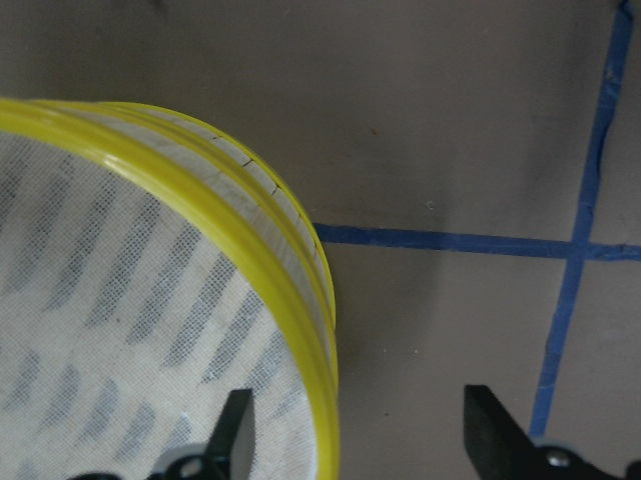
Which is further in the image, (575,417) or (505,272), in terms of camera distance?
(575,417)

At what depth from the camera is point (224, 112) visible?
23.9 centimetres

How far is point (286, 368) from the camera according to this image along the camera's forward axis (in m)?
0.178

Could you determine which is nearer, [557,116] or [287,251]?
[287,251]

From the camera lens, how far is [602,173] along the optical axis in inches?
9.71

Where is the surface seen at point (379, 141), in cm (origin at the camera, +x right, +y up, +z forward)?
(2.9, 5.1, 24.3)

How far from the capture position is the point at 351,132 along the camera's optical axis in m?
0.241

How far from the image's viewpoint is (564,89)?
0.236 m

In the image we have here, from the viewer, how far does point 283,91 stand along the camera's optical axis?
9.32 inches

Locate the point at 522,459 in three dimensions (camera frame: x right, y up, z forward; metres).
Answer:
(0.047, -0.052, 0.110)

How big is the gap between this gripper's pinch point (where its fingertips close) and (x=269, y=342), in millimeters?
40

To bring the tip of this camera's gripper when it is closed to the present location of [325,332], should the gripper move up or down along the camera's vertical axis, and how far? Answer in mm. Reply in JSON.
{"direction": "up", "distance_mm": 25}

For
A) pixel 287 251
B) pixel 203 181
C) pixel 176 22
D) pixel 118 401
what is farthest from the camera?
pixel 176 22

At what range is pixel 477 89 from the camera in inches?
9.31

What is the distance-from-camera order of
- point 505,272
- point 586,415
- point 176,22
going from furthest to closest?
point 586,415
point 505,272
point 176,22

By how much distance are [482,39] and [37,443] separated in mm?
270

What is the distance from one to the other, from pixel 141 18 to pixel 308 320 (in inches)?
7.12

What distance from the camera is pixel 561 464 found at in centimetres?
10.4

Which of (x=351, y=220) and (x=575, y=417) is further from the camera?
(x=575, y=417)

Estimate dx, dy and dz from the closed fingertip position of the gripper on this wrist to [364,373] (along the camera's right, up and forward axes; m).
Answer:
(0.013, -0.021, 0.114)

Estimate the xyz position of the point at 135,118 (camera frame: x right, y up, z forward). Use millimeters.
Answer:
(-63, 41, 156)

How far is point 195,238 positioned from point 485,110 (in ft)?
0.531

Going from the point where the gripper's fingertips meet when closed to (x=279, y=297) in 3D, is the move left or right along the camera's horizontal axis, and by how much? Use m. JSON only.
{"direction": "left", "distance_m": 0.024}

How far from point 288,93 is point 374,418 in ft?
0.637

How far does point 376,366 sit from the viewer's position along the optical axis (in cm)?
27.3

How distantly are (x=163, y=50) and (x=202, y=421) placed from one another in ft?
0.578

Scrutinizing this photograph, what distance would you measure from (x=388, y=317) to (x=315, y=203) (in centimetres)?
7.8
